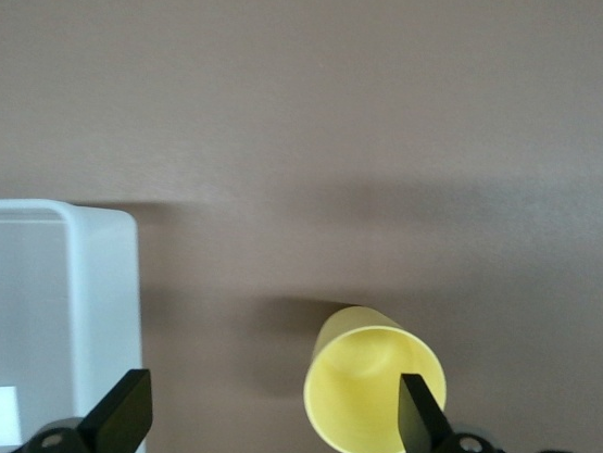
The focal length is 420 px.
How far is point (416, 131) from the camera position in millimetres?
296

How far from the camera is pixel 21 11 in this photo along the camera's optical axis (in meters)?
0.29

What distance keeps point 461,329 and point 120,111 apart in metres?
0.29

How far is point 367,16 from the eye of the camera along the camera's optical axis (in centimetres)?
29.1

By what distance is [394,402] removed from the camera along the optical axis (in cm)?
27.1

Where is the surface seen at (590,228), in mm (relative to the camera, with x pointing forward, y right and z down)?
(302, 209, 2)

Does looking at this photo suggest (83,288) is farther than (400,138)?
No

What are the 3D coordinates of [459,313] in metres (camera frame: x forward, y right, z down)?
(0.305, 0.115, 0.064)

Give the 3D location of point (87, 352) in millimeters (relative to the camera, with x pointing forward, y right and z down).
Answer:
(210, -108, 64)

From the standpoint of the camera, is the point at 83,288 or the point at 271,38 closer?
the point at 83,288

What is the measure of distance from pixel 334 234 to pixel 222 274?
85 millimetres

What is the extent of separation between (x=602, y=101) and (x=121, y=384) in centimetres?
34.5

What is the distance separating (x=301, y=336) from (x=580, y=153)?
0.24 m

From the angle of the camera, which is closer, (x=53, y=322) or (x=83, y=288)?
(x=83, y=288)

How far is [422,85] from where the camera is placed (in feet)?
0.96

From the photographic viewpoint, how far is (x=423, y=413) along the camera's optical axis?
12.0cm

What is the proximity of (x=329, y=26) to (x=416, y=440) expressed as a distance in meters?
0.26

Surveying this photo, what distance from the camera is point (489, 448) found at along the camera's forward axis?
103mm

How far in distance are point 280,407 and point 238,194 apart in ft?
0.53

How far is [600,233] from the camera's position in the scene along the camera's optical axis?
11.90 inches

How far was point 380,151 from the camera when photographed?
29.7 cm
